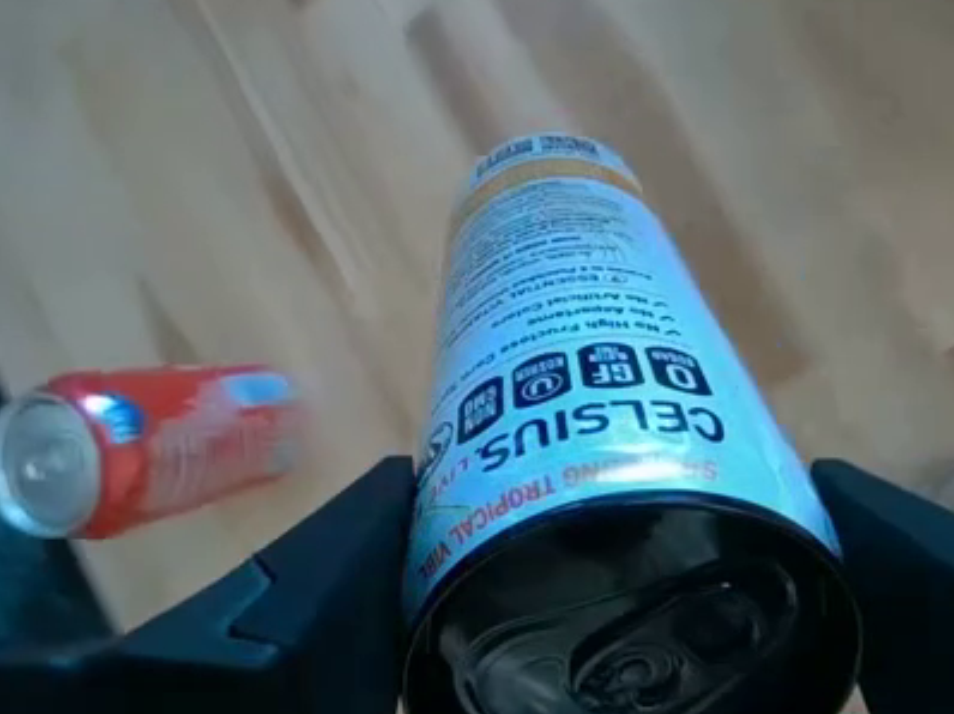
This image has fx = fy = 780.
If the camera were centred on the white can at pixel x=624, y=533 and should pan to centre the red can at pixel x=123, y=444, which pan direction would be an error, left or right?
right
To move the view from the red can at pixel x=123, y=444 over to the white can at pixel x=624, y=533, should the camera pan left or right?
right
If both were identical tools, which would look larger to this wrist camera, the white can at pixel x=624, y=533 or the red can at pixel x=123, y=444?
the white can
